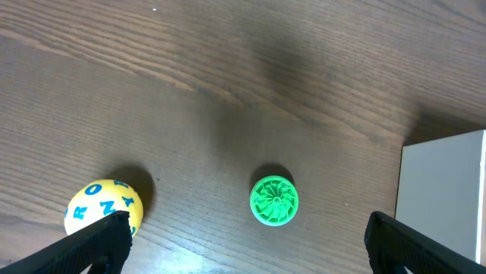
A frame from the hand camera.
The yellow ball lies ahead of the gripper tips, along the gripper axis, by 10.3cm.
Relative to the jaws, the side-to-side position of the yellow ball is 12.2cm to the left.
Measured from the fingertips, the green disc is 16.8cm away.
